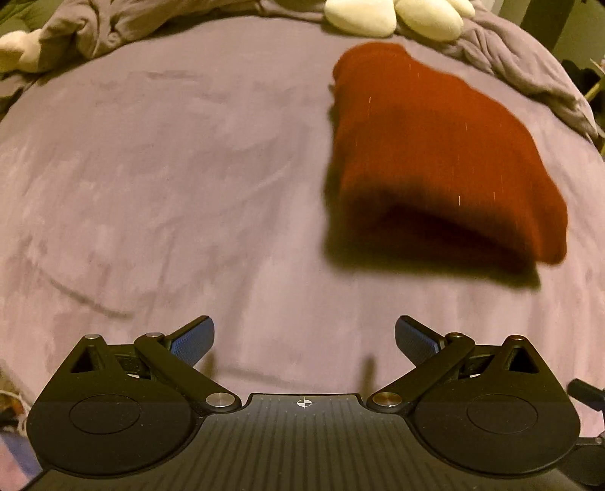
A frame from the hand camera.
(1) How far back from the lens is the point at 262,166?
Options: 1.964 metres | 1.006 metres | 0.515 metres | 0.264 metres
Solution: 0.264 metres
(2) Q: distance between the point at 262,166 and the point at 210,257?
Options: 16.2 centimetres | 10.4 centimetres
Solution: 10.4 centimetres
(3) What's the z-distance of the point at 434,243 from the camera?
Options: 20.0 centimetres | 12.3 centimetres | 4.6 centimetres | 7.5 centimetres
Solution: 20.0 centimetres
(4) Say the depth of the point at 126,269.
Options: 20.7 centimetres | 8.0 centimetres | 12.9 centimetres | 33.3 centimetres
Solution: 20.7 centimetres
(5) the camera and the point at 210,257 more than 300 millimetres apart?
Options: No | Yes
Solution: No
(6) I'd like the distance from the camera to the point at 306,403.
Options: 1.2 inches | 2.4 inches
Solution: 2.4 inches
